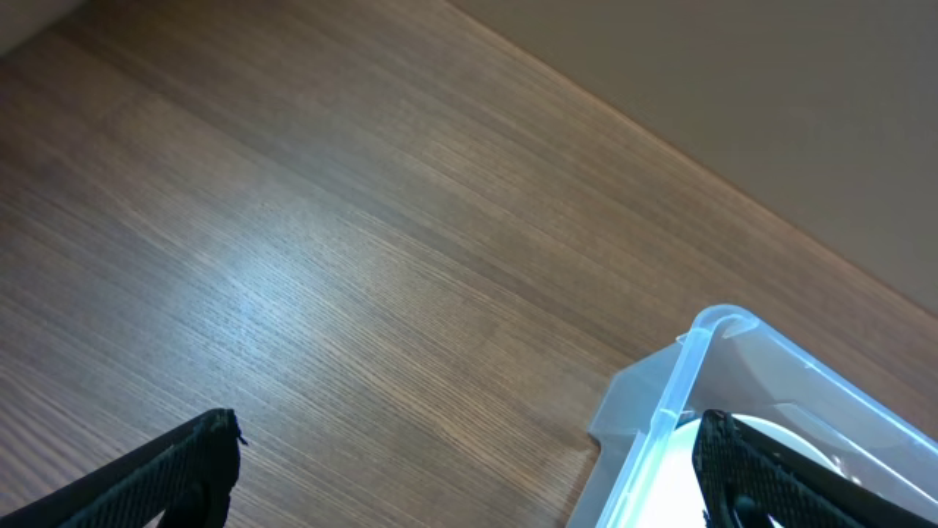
How far ahead along the tool axis is the container near (x=735, y=368) from the TCP in centimetres? Just the number.
Answer:
19.5
Relative to my fingertips, how far to the side is the container near (x=735, y=368) in centimetres?
Answer:
right 18.5
